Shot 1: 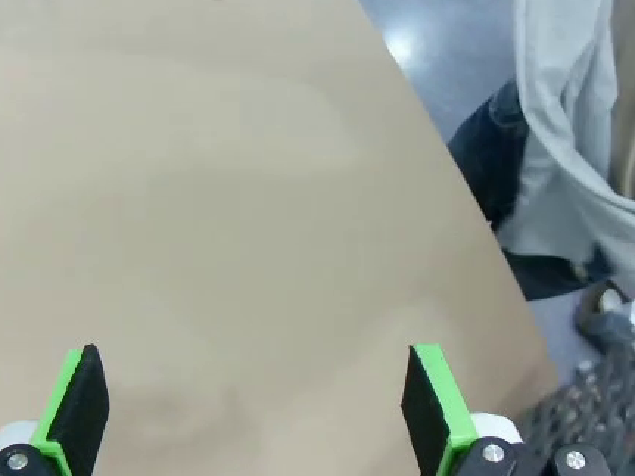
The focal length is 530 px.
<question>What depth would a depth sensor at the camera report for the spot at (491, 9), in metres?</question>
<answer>around 2.116 meters</answer>
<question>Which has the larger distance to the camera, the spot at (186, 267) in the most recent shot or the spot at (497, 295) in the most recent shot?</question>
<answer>the spot at (497, 295) in the most recent shot</answer>
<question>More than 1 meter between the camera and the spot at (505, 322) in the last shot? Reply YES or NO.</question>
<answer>NO</answer>
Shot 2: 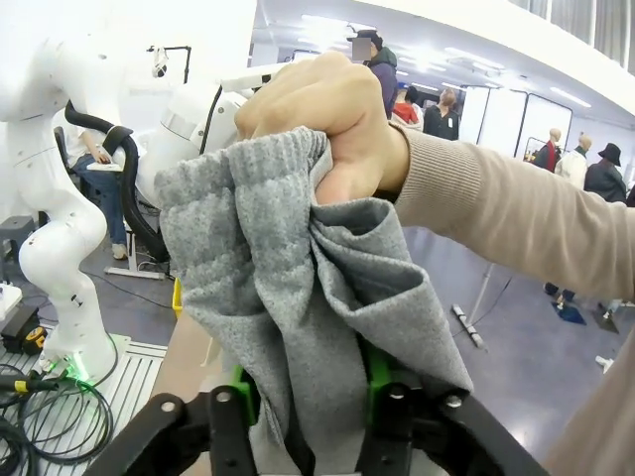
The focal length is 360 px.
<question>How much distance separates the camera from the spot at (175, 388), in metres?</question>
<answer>around 0.603 meters</answer>
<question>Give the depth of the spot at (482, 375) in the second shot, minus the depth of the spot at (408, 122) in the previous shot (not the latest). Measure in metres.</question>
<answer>1.330 meters</answer>
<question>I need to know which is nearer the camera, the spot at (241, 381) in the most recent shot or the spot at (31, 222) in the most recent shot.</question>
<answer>the spot at (241, 381) in the most recent shot</answer>
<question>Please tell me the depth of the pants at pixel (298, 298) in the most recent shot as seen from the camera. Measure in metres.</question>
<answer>around 0.103 meters</answer>
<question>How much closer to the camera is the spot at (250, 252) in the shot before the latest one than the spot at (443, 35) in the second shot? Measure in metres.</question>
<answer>3.239 meters</answer>
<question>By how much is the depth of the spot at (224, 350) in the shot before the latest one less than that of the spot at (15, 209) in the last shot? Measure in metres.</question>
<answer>1.836 meters</answer>
